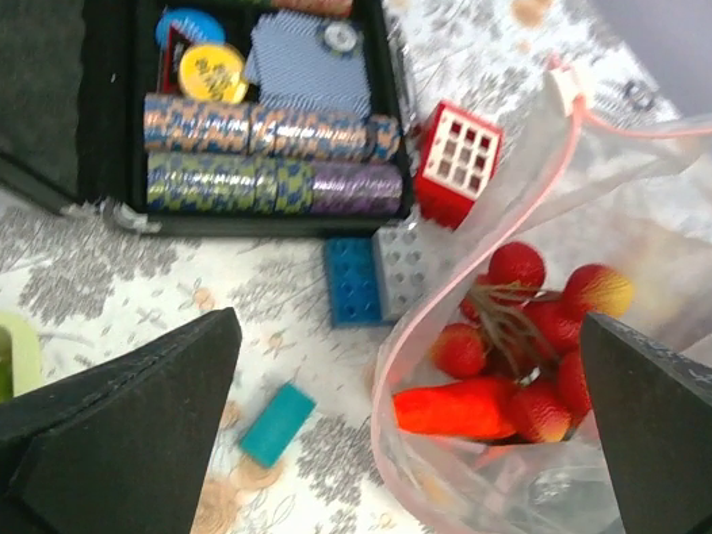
Suppose a toy car drives from the black case at (0,14) straight to the photo's left side. Does it have to cross the middle of the photo?
Answer: No
To drag the black case at (0,14) toward the centre of the photo, which way should it be pulled, right or left?
Answer: Right
